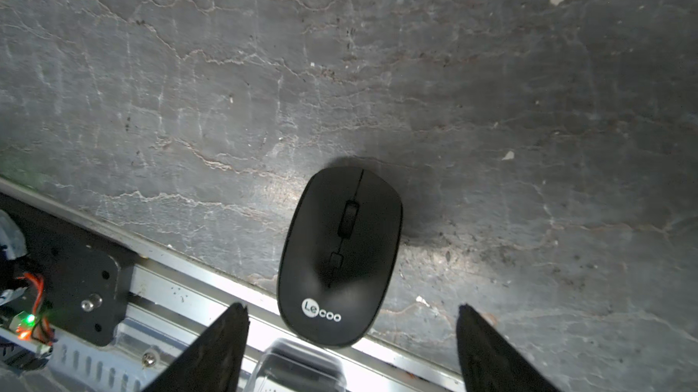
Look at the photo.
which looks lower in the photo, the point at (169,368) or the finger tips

the point at (169,368)

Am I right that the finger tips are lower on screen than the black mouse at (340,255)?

yes

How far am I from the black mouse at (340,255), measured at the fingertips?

roughly 0.03 m

